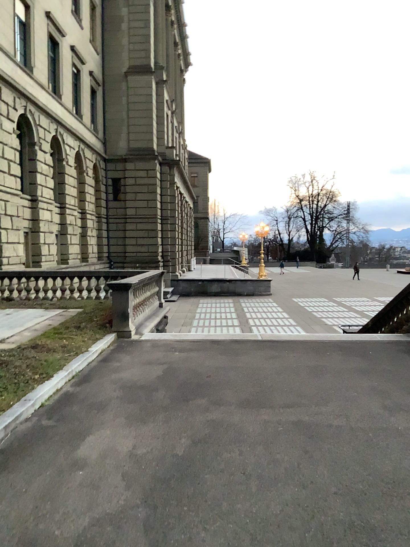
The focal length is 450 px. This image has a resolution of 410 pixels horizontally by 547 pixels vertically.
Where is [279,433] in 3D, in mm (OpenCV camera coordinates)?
(677, 1488, 4062)

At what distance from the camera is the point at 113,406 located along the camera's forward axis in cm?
473

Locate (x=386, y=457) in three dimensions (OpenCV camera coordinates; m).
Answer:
(1.46, 1.52, 3.63)

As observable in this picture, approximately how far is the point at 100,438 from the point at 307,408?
6.93ft

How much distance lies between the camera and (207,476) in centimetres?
328

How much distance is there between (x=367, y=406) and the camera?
4762 millimetres

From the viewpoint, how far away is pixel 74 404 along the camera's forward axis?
479 centimetres

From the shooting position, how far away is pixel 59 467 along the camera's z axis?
3.40 m

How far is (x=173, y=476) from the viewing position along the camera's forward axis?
3275mm

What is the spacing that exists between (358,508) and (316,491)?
29cm

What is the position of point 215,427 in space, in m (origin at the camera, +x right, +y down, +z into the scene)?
(0.11, 1.48, 4.20)

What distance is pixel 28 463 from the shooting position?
11.4ft

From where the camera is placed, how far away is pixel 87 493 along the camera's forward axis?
3029 mm

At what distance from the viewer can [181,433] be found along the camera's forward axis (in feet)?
13.3
